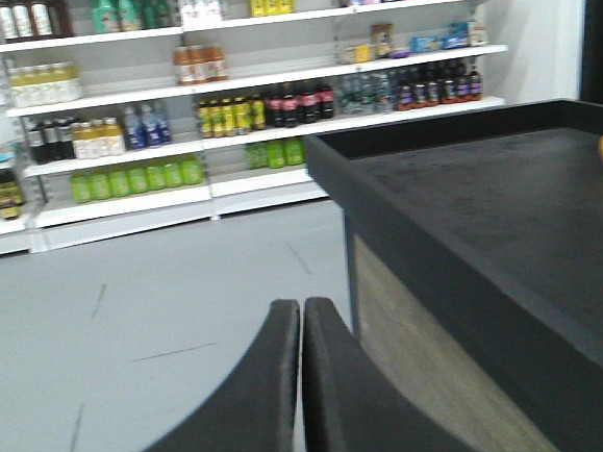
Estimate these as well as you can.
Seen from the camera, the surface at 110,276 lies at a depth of 2.33 m.
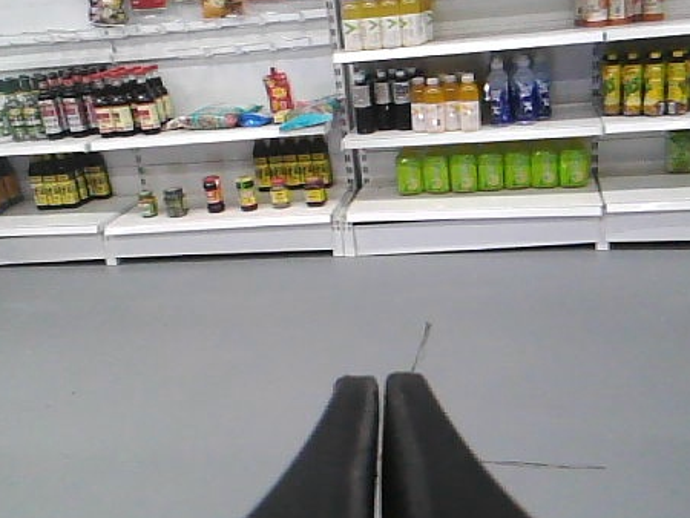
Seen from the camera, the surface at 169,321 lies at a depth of 2.41 m.
